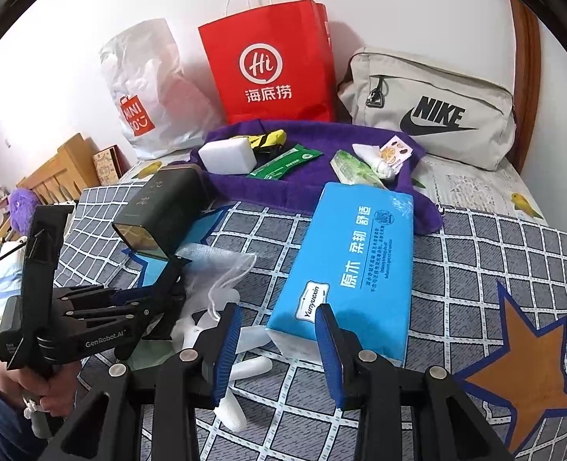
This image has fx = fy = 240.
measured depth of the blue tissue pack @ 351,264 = 0.157 m
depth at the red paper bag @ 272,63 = 0.366 m
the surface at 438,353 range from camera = 0.146 m
